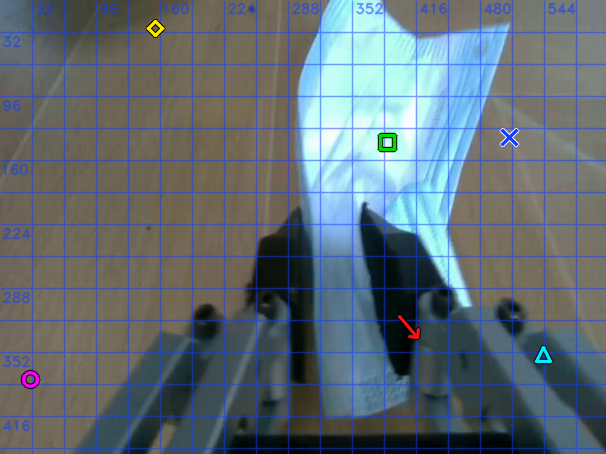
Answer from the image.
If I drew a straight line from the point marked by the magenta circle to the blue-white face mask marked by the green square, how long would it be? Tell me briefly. About 18.3 cm.
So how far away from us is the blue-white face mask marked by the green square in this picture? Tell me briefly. 15.3 cm, roughly.
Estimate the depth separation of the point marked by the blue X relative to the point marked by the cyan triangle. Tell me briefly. My estimate is 12.2 cm.
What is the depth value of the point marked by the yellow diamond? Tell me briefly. About 24.2 cm.
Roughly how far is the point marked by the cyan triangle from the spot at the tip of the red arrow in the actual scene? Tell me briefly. Somewhere around 3.1 cm.
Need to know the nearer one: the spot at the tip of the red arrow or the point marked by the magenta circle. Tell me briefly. the spot at the tip of the red arrow
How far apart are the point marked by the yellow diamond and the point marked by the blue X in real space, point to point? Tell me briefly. 26.8 cm
